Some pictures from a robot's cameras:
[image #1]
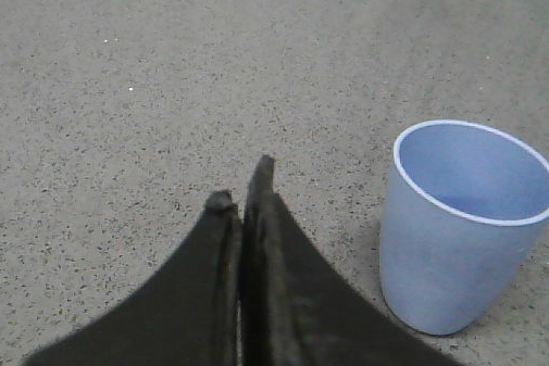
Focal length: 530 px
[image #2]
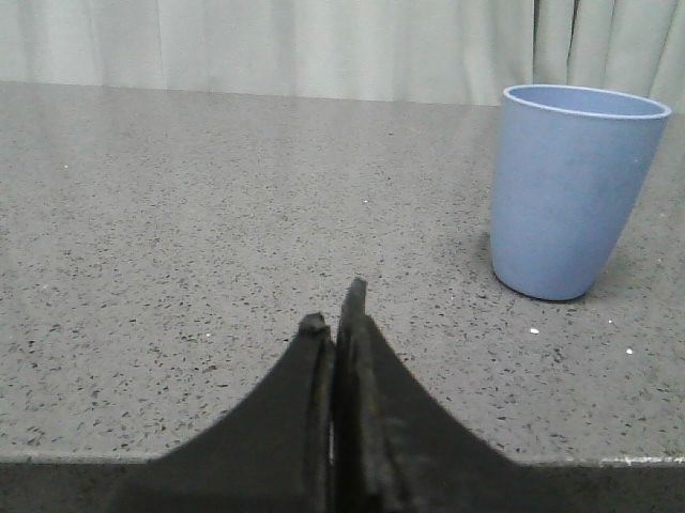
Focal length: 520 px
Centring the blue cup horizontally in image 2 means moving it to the left.
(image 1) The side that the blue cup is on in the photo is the right.
